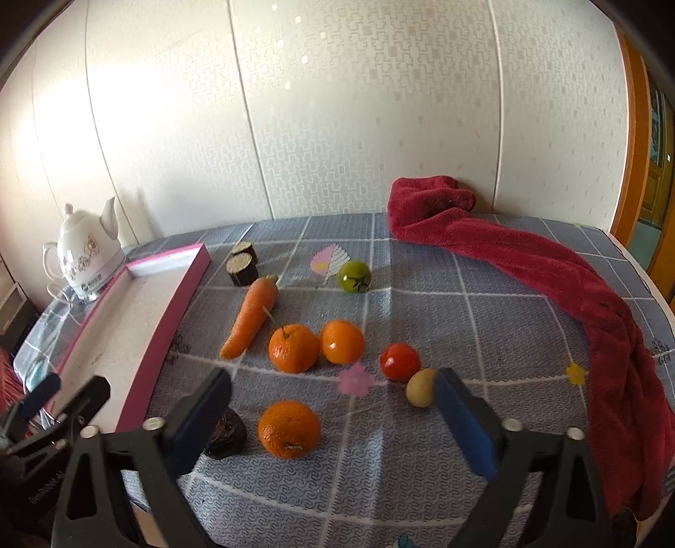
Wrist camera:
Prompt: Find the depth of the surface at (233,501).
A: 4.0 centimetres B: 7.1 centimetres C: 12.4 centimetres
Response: C

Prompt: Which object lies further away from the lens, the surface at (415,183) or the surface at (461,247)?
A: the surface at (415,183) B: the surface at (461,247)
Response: A

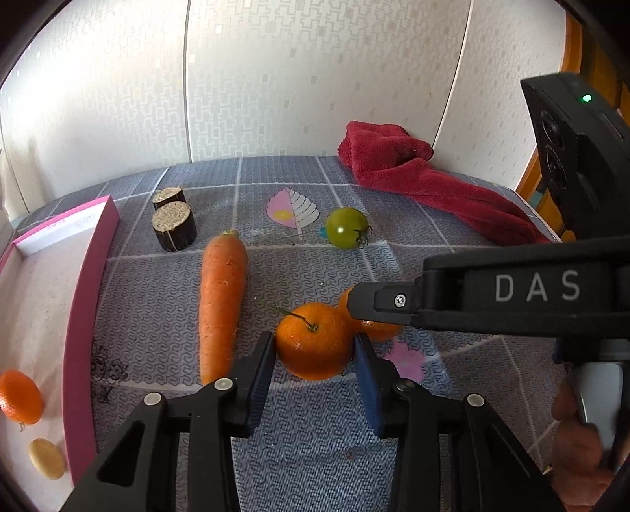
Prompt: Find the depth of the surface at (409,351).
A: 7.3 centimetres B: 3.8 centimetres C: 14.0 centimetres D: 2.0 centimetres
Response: C

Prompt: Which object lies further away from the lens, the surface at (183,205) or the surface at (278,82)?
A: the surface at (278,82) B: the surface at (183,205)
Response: A

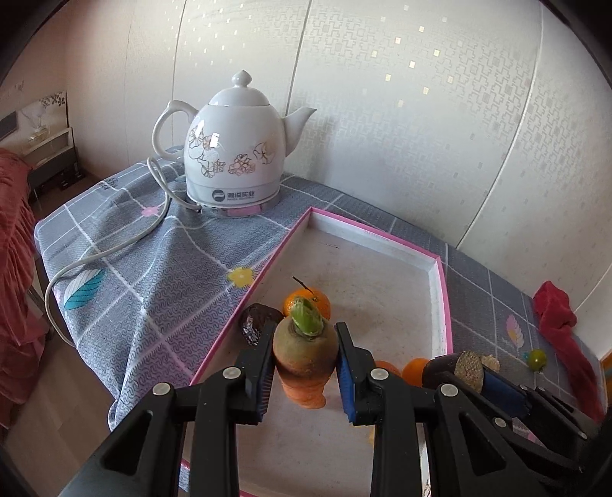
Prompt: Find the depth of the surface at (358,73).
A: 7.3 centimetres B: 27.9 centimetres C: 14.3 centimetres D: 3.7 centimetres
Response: B

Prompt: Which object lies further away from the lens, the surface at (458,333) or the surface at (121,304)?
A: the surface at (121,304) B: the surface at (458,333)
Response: B

